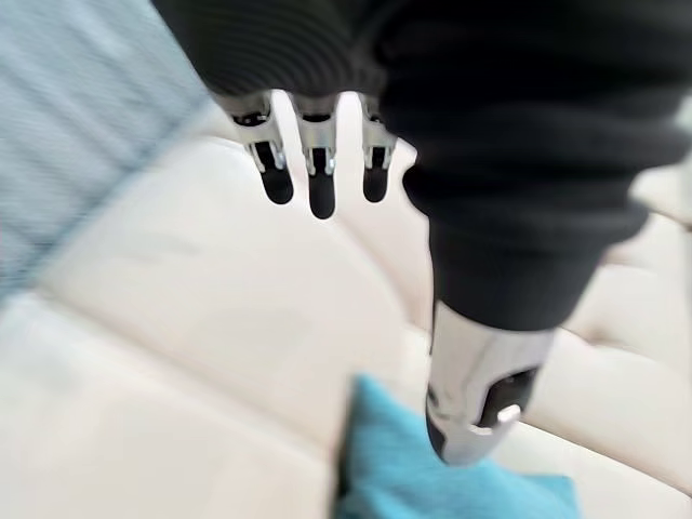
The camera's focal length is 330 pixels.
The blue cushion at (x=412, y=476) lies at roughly 12.0 inches from the camera.
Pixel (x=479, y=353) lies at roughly 2.8 inches from the camera.
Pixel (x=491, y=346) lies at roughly 2.8 inches from the camera.
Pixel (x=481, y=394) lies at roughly 3.1 inches from the camera.
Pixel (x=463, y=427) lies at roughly 3.3 inches from the camera.
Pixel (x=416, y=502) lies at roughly 11.7 inches from the camera.
